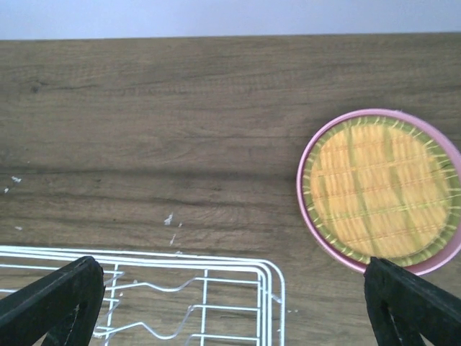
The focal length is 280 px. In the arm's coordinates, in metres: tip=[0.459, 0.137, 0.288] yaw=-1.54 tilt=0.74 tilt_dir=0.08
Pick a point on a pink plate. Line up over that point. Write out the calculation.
Pink plate: pixel (451, 249)
Going straight down, the gripper lands at: (243, 264)
Gap right in the image ~ 0.228 m
Gap up in the image ~ 0.016 m
Image right, in the arm's axes = (cos(yaw), sin(yaw)) = (cos(-1.54), sin(-1.54)) = (0.031, -1.000)
Image up, in the arm's axes = (-sin(yaw), cos(yaw)) = (1.000, 0.031)
Move = gap right * image right + gap up * image up = 0.228 * (0.031, -1.000) + 0.016 * (1.000, 0.031) = (0.023, -0.228) m
Target = tip + move = (0.459, 0.137) + (0.023, -0.228) = (0.482, -0.091) m
Length of the move = sqrt(0.023**2 + (-0.228)**2) = 0.229 m
Already lined up (within 0.02 m)? 0.229 >= 0.02, so no
